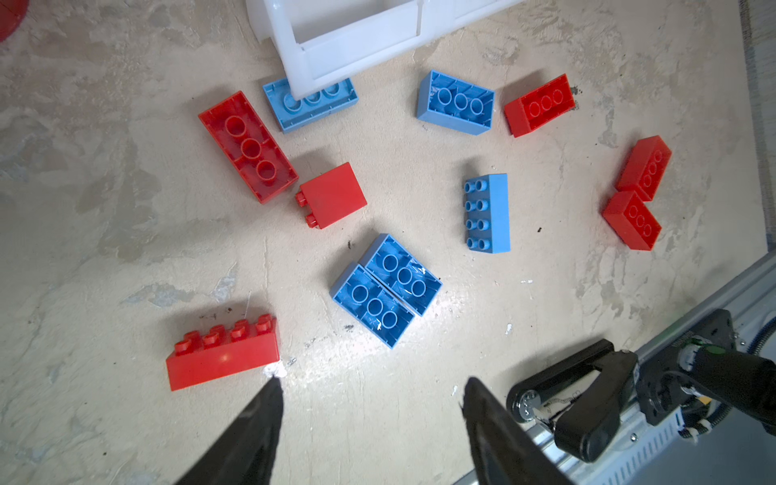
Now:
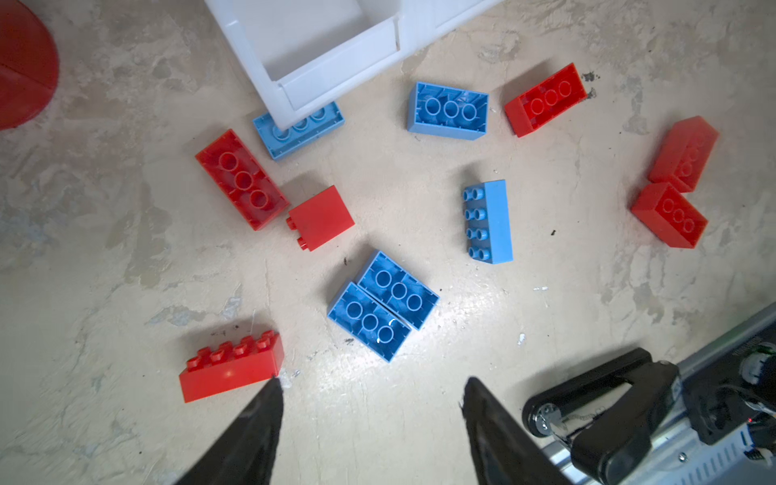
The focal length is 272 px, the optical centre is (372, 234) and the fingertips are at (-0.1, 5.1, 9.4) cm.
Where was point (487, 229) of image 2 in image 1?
[489, 220]
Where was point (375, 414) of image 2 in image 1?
[371, 403]
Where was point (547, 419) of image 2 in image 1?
[529, 405]
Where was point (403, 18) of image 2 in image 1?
[428, 3]
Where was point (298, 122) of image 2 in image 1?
[312, 95]
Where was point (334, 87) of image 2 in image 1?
[354, 62]
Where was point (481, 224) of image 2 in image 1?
[483, 215]
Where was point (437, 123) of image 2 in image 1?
[447, 113]
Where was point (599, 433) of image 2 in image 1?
[578, 414]
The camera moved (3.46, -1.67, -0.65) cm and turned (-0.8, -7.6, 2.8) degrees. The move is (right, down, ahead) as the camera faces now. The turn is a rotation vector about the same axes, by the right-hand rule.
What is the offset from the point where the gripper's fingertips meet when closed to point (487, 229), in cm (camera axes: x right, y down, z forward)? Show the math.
Match in image 1: (489, 220)
Lens distortion: small
Without the rotation = (489, 220) rotated by (0.8, 7.6, -2.8) degrees = (534, 208)
Disparity in x = 534 - 487 = 47 px
Pixels from centre = 534 - 372 = 162 px
Depth = (focal length * move right - pixels from centre * move ahead) / disparity = (272 * 3.46 - 162 * (-0.65)) / 47 = (941.12 - (-105.3)) / 47 = 1046.42 / 47 = 22.3 cm
Right of the camera = (x - centre x) * depth / focal length = (487 - 372) * 22.3 / 272 = 9.4 cm
Down from the camera = (y - centre y) * depth / focal length = (229 - 234) * 22.3 / 272 = -0.4 cm
Offset = (right, down, depth) - fingertips = (9.4, -0.4, 22.3) - (-0.1, 5.1, 9.4) = (9.5, -5.5, 12.9) cm
Between the fingers? no
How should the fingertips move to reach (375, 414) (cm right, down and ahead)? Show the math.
Match in image 1: (371, 403)
Lens distortion: small
Without the rotation = (371, 403) rotated by (0.8, 7.6, -2.8) degrees = (415, 398)
Disparity in x = 415 - 375 = 40 px
Pixels from centre = 415 - 372 = 43 px
Depth = (focal length * move right - pixels from centre * move ahead) / disparity = (272 * 3.46 - 43 * (-0.65)) / 40 = (941.12 - (-27.95)) / 40 = 969.07 / 40 = 24.2 cm
Right of the camera ~ 0.3 cm
Down from the camera ~ 15.0 cm
Offset = (right, down, depth) - fingertips = (0.3, 15.0, 24.2) - (-0.1, 5.1, 9.4) = (0.4, 9.9, 14.8) cm
Between the fingers? no
